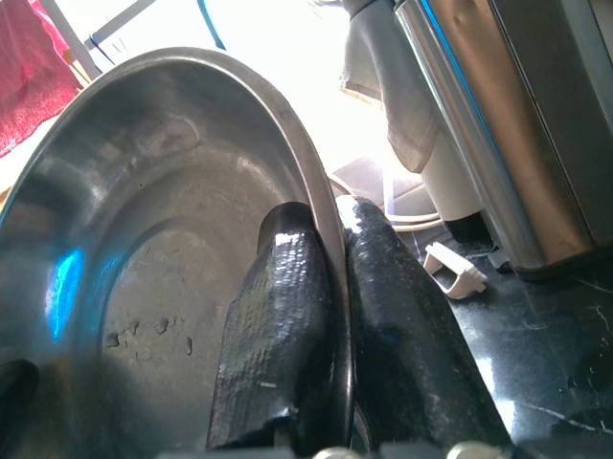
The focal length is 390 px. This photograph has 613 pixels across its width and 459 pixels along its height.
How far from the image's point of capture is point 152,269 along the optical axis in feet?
0.525

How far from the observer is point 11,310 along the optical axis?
163 millimetres

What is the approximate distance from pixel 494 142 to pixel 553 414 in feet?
0.594

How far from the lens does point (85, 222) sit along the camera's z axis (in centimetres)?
17.3

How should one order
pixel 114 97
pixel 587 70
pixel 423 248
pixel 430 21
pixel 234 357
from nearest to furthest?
pixel 234 357 < pixel 114 97 < pixel 587 70 < pixel 430 21 < pixel 423 248

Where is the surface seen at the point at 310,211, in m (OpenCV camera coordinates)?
(0.001, -0.003, 0.079)

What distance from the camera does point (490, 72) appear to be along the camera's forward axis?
0.252m

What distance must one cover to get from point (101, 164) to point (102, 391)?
95mm

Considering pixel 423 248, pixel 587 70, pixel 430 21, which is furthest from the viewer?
pixel 423 248

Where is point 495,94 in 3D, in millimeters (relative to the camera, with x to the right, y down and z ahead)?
(130, -89, 257)

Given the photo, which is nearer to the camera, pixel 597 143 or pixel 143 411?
pixel 143 411

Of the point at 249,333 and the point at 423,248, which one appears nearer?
the point at 249,333

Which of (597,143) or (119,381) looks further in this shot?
(597,143)

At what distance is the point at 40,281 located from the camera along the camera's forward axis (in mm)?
171

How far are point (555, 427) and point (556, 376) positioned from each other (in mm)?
33

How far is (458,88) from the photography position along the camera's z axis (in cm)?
28.2

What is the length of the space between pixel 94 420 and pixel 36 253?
2.99 inches

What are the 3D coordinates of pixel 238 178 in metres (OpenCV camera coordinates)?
(-0.023, -0.017, 0.135)

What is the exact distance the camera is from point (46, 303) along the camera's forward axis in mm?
171

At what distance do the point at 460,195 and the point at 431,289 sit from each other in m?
0.361

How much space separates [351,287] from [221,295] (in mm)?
78

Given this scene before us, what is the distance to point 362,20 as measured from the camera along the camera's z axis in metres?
0.364

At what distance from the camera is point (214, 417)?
5.5 centimetres
